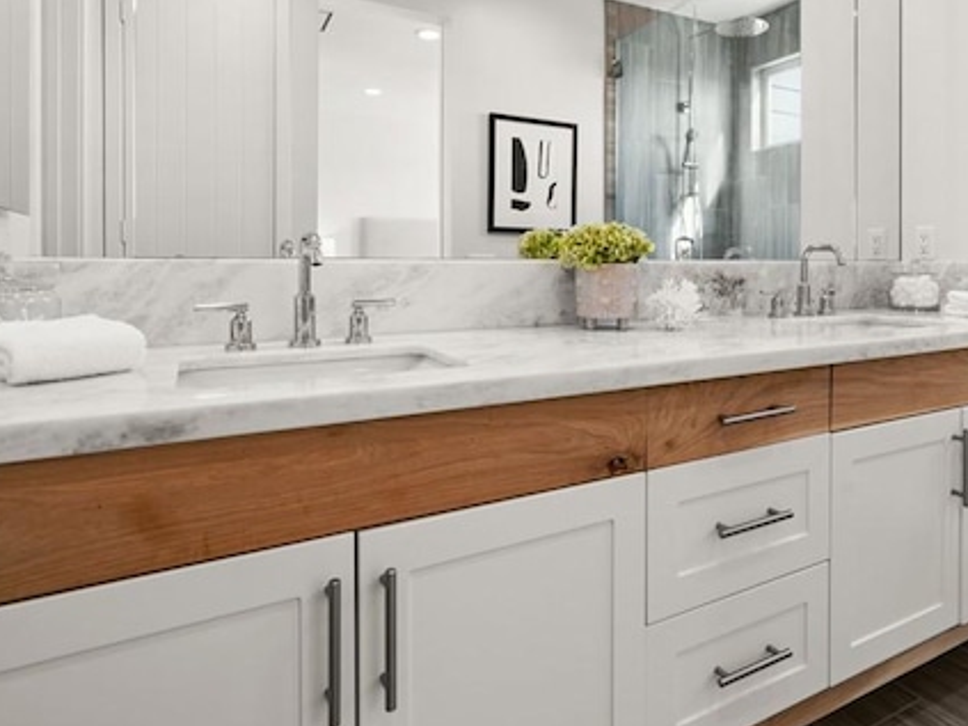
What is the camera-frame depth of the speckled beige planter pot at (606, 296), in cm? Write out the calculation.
Edges: (574, 295), (638, 295)
Real size across the view ≈ 14.5 cm
Apparent size = 638 - 574 = 64 px
Focal length ≈ 700 px
Distance from the camera = focal length * real size / apparent size = 700 * 14.5 / 64 = 158.6 cm
